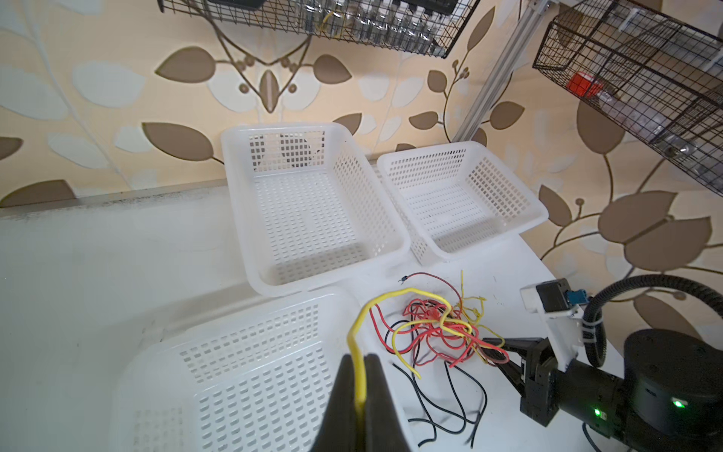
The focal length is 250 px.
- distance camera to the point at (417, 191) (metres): 0.660
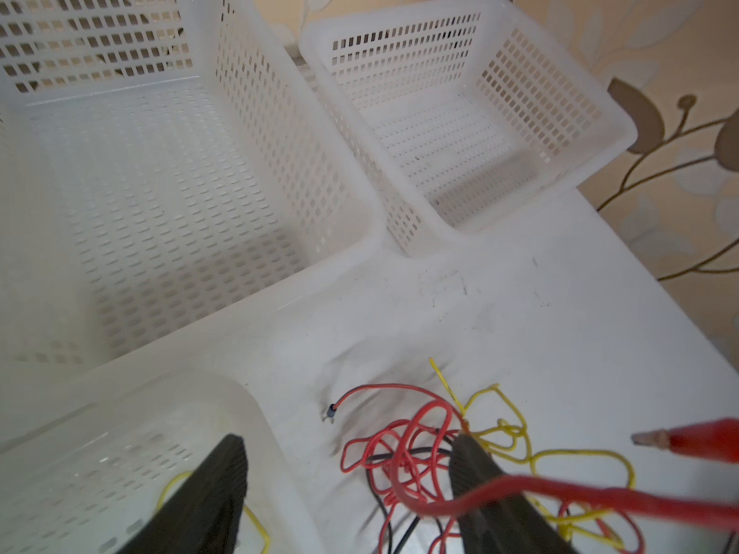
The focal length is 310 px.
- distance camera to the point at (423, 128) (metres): 0.441
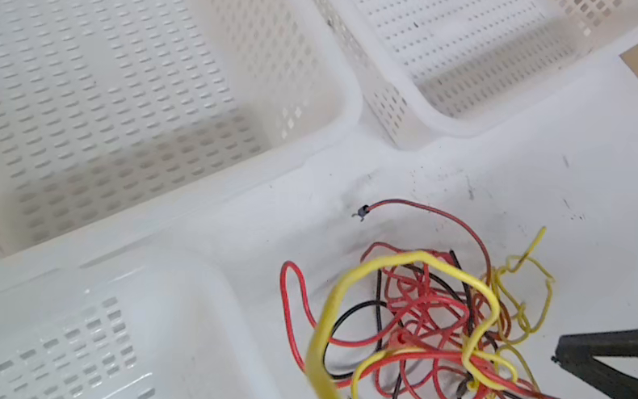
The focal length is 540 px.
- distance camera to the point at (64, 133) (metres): 0.406
